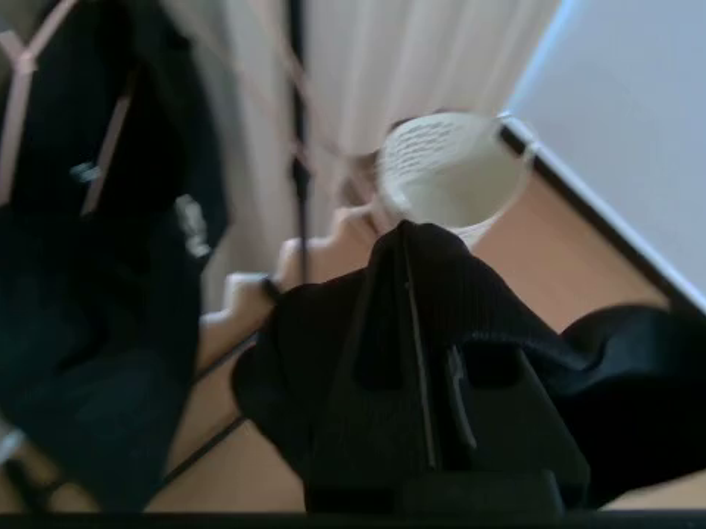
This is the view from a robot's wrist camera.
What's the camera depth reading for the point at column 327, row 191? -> 1.27 m.
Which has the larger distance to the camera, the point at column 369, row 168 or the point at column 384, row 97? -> The point at column 369, row 168.
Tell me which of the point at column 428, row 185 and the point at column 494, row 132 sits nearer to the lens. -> The point at column 494, row 132.
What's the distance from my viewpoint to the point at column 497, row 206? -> 1.43 m.
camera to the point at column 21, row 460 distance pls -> 1.22 m.
